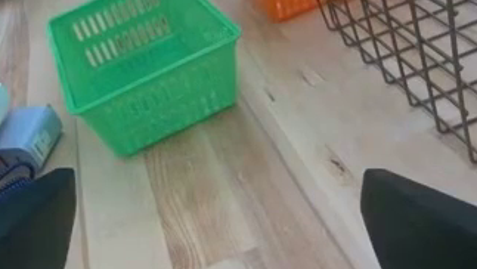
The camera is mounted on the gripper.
After spinning the image half a turn, is the green basket at [145, 42] on the left-hand side? Answer in JSON. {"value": "no"}
If someone accidentally deleted half the image and the part of the green basket at [145, 42] survived, which half went, left or right? Answer in JSON. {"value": "right"}
